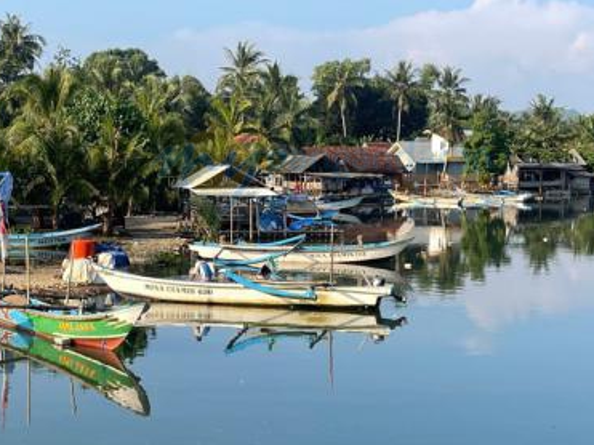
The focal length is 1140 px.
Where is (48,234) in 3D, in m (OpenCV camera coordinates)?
(-7.84, 0.37, 35.46)

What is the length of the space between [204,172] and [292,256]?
375 inches

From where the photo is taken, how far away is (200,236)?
140ft

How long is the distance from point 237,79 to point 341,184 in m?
13.9

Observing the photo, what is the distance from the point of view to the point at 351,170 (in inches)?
2808

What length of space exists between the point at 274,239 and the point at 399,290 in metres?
13.3

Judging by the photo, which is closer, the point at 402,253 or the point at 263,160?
the point at 402,253

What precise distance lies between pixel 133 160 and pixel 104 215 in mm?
2583

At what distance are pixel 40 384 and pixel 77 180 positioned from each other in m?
22.5

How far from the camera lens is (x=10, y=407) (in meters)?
18.2

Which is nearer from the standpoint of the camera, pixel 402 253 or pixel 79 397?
pixel 79 397

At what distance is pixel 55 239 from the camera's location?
35559mm

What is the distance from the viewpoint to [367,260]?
37.7m

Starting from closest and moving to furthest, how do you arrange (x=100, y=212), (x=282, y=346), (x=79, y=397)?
(x=79, y=397) → (x=282, y=346) → (x=100, y=212)

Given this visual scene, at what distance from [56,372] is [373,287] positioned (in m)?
9.14

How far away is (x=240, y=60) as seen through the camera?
7926 centimetres

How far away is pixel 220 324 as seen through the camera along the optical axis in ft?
87.1

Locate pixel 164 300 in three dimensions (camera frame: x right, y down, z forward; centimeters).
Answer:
(-337, 197, 2858)

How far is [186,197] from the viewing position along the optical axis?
49.2 metres

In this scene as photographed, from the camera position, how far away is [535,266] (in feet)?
132

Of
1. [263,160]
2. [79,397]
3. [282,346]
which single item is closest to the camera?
[79,397]

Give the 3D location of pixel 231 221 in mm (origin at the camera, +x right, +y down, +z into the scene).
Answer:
(-2520, -28, 43296)
